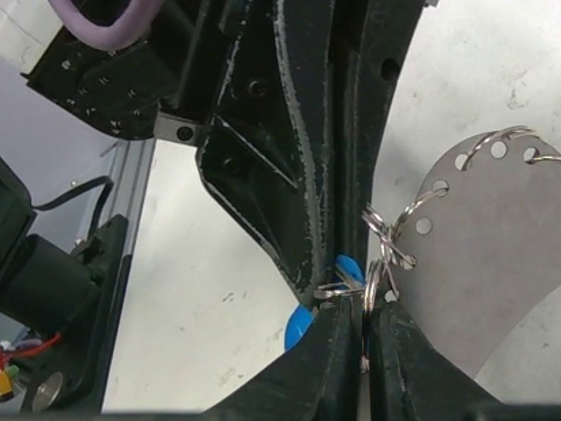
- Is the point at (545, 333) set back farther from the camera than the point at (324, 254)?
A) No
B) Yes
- B
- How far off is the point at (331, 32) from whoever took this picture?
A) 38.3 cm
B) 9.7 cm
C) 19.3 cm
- C
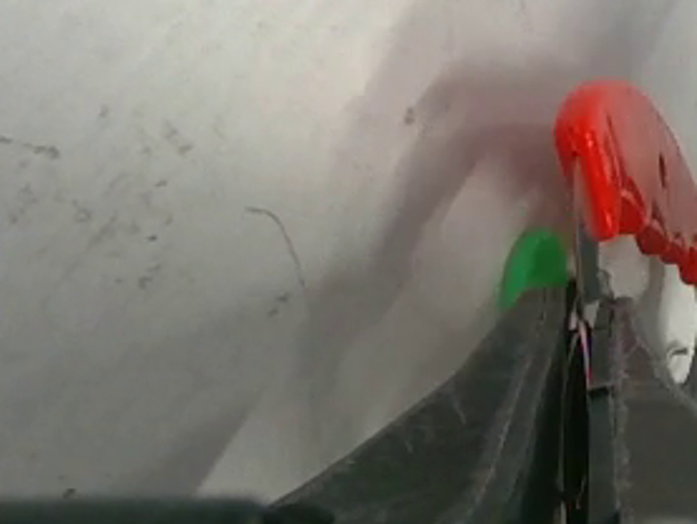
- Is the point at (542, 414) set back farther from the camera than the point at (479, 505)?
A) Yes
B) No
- A
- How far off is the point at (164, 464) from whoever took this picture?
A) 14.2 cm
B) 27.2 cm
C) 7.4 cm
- A
